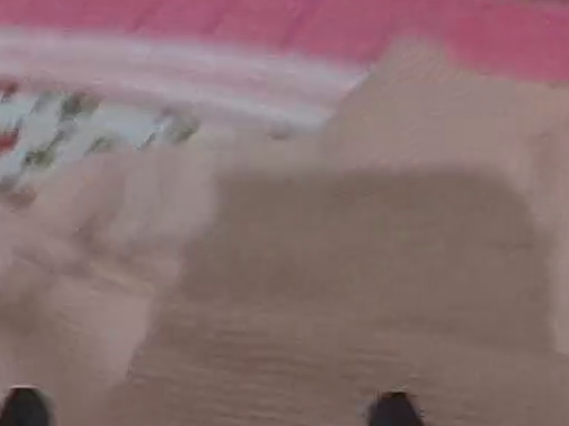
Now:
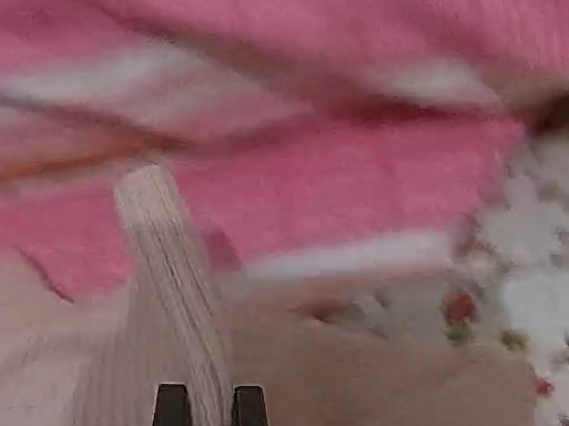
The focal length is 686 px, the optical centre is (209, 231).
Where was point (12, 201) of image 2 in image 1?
out of view
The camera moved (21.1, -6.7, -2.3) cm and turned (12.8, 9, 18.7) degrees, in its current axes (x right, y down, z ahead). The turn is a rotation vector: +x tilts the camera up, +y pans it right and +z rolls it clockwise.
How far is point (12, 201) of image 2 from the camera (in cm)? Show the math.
Same point in image 1: out of view, so can't triangulate
Estimated depth ≈ 31.8 cm
